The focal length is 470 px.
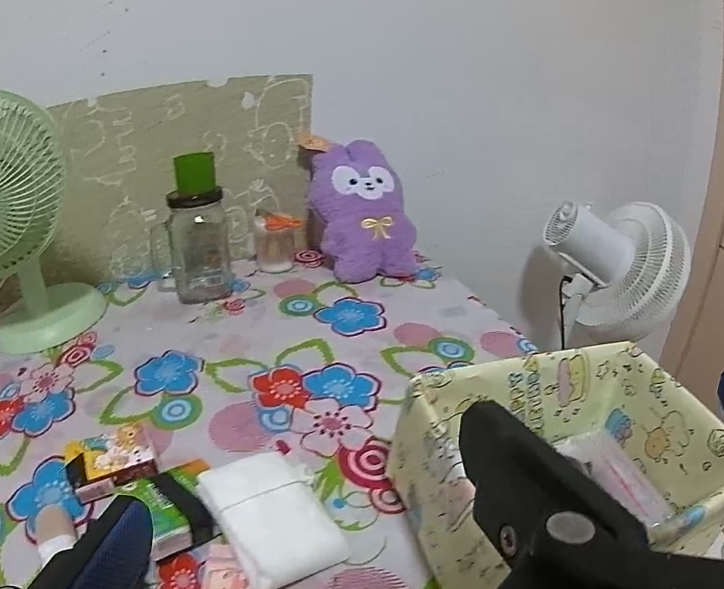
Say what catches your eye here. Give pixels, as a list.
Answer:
- clear pack (619, 474)

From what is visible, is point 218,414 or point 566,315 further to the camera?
point 566,315

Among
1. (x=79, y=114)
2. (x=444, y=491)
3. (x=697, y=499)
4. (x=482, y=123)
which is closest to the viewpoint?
(x=444, y=491)

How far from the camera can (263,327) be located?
0.53m

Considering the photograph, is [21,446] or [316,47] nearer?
[21,446]

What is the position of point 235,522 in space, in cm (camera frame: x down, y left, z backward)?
(13.0, 7.3, -24.2)

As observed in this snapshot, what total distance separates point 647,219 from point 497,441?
0.85 meters

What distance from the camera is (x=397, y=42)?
2.208ft

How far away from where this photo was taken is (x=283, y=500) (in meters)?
0.27

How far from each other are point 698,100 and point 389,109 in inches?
34.95

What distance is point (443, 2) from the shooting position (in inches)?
26.14

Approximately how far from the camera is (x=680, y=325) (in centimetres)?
114.1

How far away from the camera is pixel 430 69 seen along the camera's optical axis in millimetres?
709

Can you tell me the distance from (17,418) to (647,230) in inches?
38.23

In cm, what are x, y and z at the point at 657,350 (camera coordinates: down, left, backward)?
(13.7, -89.3, -121.7)

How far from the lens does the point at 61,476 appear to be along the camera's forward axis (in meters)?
0.31

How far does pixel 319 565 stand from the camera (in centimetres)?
24.3

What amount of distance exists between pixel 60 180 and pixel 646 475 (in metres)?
0.60
